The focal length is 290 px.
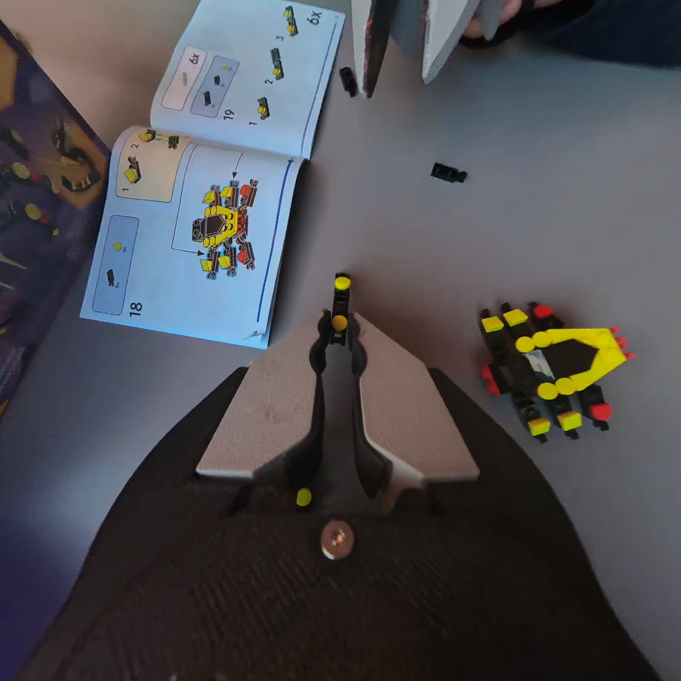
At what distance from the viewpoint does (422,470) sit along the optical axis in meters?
0.07

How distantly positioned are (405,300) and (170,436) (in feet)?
0.45

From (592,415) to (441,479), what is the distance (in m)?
0.13

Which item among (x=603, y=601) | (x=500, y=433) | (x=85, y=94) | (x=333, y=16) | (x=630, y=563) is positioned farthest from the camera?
(x=333, y=16)

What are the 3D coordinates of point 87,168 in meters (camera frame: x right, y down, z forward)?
(-0.131, -0.089, 0.148)

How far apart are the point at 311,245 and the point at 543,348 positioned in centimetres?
13.6

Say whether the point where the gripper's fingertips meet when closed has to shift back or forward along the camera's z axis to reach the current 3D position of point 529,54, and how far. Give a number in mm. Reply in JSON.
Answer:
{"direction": "forward", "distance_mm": 66}

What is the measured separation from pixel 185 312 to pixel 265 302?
0.04 m

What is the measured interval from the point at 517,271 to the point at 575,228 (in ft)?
0.17

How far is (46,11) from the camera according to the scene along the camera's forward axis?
0.647 ft

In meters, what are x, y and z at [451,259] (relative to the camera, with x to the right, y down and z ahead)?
(0.069, -0.050, 0.177)

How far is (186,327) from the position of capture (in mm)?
155

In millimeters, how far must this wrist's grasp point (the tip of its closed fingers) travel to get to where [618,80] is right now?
288

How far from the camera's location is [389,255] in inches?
6.90

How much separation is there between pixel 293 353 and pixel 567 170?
0.760ft

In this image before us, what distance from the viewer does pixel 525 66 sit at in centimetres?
21.5

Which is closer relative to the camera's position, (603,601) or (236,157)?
(603,601)

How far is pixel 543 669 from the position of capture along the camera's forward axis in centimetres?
3.8

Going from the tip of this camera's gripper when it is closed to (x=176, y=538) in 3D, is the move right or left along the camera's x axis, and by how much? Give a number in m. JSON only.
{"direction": "left", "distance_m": 0.030}

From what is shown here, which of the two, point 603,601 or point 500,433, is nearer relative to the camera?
point 603,601

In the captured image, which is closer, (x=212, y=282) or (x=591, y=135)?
(x=212, y=282)

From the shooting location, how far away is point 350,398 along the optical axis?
156 millimetres

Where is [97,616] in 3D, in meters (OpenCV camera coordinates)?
(-0.037, 0.043, 0.044)

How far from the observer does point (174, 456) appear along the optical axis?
0.07 m

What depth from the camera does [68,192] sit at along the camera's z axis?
142 mm

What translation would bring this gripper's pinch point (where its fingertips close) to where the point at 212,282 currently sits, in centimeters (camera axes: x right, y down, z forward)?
(-6.9, -1.7, 0.3)

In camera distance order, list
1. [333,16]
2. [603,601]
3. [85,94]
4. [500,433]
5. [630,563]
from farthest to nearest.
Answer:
[333,16] → [85,94] → [630,563] → [500,433] → [603,601]
